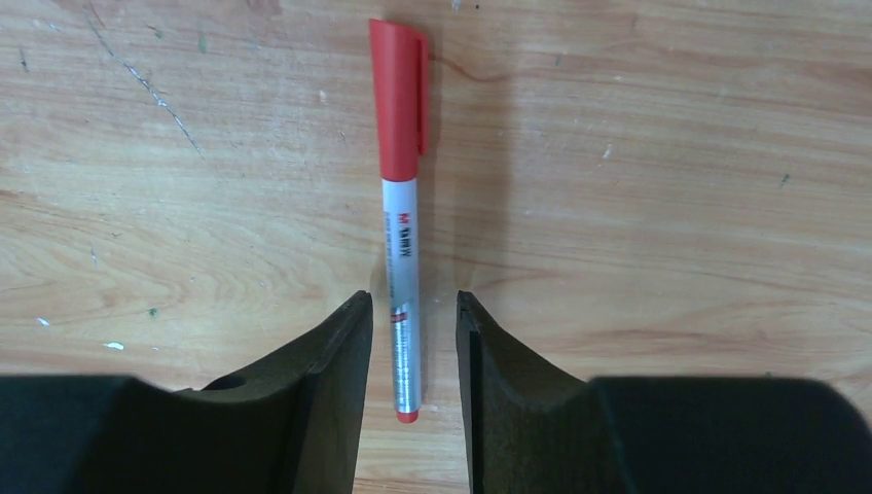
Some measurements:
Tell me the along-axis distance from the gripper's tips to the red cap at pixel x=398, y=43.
28 mm

